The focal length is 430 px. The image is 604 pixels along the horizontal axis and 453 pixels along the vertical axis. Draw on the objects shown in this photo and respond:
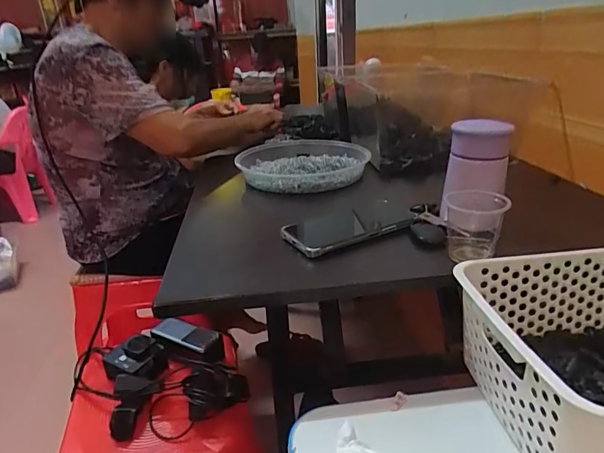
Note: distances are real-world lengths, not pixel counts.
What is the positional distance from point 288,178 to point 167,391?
15.38 inches

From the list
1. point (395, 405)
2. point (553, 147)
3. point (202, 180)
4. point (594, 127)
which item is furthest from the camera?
point (202, 180)

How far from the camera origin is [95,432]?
0.679 m

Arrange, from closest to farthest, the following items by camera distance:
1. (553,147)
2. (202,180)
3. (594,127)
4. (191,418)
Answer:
(191,418)
(594,127)
(553,147)
(202,180)

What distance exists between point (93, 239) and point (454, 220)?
796mm

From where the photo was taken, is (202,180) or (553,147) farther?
(202,180)

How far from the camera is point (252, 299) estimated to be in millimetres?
441

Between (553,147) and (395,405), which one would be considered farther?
(553,147)

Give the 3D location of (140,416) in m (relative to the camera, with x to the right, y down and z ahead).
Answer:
(-0.240, 0.282, 0.644)

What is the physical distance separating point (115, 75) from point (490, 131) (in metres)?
0.810

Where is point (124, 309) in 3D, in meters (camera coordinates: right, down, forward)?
(-0.447, 0.209, 1.094)

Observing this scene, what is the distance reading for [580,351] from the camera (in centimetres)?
41.7

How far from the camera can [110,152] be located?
0.994 m

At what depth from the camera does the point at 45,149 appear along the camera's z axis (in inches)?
39.56

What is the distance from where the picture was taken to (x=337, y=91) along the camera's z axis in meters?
1.218

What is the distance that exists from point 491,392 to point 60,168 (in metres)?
0.985

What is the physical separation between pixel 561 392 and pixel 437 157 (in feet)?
1.801

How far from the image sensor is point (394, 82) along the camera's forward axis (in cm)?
109.2

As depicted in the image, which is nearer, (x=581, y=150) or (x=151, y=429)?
(x=151, y=429)

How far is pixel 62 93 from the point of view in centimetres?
94.1

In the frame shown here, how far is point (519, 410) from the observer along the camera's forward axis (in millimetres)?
349

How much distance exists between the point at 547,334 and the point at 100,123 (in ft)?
3.026

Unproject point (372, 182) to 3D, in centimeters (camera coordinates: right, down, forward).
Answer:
(12.4, -7.7, 76.6)
